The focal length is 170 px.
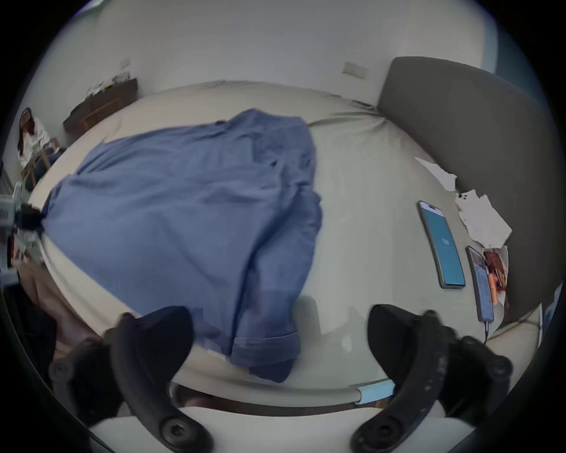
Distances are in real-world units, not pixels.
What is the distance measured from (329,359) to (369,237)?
0.467 feet

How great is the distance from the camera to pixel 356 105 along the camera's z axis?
2.597ft

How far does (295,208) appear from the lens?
242 millimetres

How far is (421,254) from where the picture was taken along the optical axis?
185 mm

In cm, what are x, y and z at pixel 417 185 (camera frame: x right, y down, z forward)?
(31.1, -9.5, 29.9)

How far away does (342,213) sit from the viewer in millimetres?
201

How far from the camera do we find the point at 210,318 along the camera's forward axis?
0.151 m

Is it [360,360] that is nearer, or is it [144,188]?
[360,360]

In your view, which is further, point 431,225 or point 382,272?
point 431,225

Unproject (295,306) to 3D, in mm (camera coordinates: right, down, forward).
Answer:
(11, 69, 135)

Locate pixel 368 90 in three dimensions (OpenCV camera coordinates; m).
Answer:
(0.662, -1.060, 0.896)

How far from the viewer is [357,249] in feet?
0.572

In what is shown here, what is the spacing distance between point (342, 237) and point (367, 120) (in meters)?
0.657

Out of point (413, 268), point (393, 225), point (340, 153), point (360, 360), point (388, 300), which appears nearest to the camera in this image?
point (360, 360)

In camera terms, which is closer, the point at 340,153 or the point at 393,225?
the point at 393,225

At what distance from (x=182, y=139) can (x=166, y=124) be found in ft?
0.358

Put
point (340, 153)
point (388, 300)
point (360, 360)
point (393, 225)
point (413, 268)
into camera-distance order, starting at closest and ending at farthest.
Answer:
1. point (360, 360)
2. point (388, 300)
3. point (413, 268)
4. point (393, 225)
5. point (340, 153)

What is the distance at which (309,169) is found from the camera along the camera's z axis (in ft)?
0.784

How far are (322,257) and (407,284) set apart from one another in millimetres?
117

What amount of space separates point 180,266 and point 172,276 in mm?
16

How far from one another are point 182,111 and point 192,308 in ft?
1.555

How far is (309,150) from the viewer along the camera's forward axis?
27.0 cm

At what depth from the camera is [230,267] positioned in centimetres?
18.1
